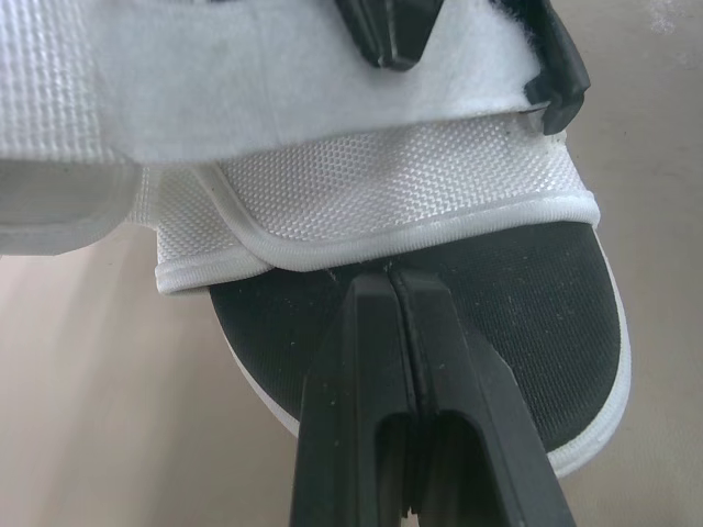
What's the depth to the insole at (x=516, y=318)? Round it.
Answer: ~10 centimeters.
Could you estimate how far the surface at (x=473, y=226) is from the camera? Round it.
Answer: ~10 centimeters.
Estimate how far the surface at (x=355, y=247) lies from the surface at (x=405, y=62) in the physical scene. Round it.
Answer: ~4 centimeters.
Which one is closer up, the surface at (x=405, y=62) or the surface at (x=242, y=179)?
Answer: The surface at (x=405, y=62).
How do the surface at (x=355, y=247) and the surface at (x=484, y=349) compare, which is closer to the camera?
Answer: The surface at (x=484, y=349).
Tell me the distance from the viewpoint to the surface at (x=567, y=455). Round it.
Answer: ~9 centimeters.
